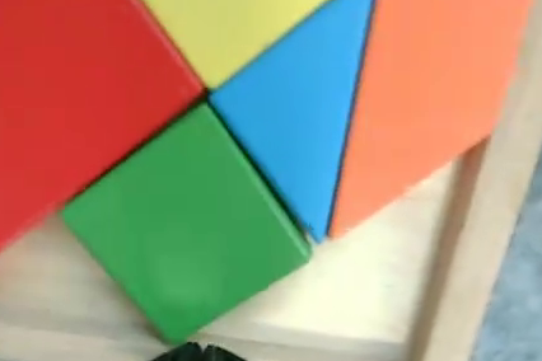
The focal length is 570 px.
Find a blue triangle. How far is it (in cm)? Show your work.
Pixel: (311, 136)
Opposite edges: (229, 81), (351, 106)
Size in pixels = √((351 − 229)² + (106 − 81)²) = 125 px
Physical size ≈ 2.2 cm
Depth = focal length × physical size / size in pixels = 570 × 2.2 / 125 = 10.0 cm
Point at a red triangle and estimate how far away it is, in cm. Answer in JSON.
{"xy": [24, 85], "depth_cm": 10.0}
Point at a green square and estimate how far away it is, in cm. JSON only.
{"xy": [185, 219], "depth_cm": 10.8}
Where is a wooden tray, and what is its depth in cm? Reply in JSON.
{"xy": [12, 342], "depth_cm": 12.1}
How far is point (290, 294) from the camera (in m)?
0.120
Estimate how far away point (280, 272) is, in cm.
11.1
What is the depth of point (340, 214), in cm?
10.7
